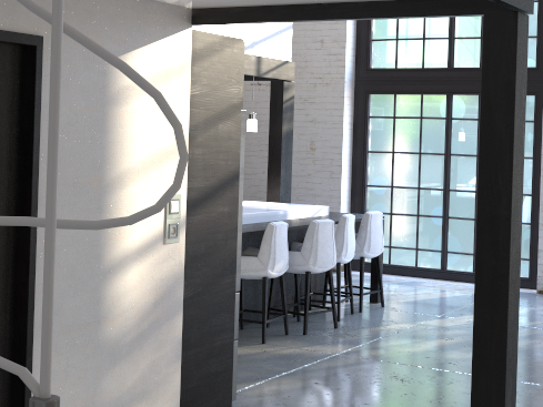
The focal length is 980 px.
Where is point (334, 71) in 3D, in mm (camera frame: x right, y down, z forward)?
(775, -1618, 11960)

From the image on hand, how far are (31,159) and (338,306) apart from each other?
4871 millimetres

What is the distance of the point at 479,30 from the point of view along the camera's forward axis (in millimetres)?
11285

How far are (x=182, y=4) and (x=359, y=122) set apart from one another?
23.5 feet

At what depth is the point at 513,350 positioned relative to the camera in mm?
4345

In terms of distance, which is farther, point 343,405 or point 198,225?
point 343,405

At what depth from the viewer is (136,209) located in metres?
4.97

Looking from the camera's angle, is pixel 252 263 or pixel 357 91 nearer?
pixel 252 263

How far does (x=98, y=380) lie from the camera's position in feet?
15.8

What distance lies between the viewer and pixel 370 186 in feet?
39.8

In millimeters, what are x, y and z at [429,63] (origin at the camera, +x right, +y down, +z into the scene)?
(1889, -1676, 11635)

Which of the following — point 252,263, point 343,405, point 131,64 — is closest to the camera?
point 131,64

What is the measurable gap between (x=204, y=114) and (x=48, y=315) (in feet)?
17.0

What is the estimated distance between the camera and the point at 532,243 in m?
11.0

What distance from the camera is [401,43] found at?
11.8m

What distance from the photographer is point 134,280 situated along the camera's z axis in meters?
5.00

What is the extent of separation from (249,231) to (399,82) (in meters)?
4.66

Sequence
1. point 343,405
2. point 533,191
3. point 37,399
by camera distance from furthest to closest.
point 533,191
point 343,405
point 37,399

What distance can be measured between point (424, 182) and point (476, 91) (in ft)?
4.17

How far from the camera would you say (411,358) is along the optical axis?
7.35 metres

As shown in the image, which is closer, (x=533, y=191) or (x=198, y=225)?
(x=198, y=225)

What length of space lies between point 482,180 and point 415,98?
24.9 feet

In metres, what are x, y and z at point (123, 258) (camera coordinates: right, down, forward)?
(-0.72, 0.27, 4.92)
